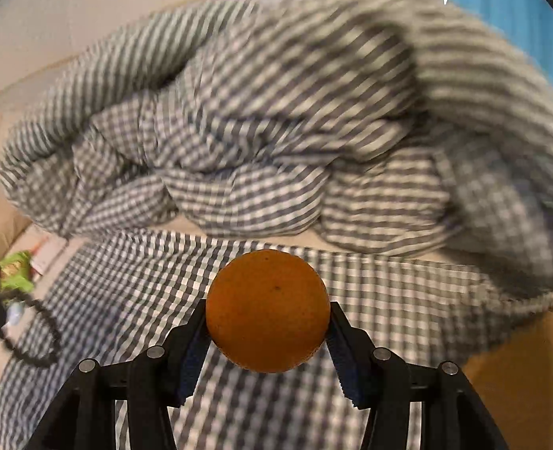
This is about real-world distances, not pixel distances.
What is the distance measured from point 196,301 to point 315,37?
0.335 metres

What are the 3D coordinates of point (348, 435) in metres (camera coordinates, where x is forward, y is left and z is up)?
(0.161, -0.071, -0.196)

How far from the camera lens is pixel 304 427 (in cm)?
17.3

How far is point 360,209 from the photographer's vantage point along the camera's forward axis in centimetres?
30.9

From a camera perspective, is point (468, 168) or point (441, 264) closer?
point (468, 168)

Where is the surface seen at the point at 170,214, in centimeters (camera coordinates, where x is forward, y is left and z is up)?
(43.2, 19.8, 2.2)

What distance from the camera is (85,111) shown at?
278mm

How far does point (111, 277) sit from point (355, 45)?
456 millimetres

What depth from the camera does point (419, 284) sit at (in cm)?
27.4

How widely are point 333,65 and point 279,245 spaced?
242mm

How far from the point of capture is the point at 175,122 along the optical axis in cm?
32.6

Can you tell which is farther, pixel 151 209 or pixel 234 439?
pixel 151 209

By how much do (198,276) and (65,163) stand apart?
35.7 cm

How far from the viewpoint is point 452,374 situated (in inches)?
2.00

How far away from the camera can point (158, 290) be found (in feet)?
1.016

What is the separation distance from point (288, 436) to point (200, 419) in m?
0.090

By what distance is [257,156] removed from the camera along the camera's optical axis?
32.2 cm

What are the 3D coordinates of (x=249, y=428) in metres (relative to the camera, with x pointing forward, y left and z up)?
(0.174, 0.025, -0.194)

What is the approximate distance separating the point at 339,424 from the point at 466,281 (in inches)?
9.92

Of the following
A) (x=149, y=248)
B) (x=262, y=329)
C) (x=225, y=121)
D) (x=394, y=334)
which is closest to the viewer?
(x=262, y=329)

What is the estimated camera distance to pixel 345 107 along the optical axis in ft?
0.784

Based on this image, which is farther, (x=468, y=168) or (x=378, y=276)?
(x=378, y=276)

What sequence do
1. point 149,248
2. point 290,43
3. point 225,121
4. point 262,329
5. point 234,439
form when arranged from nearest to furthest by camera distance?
point 262,329, point 234,439, point 290,43, point 225,121, point 149,248
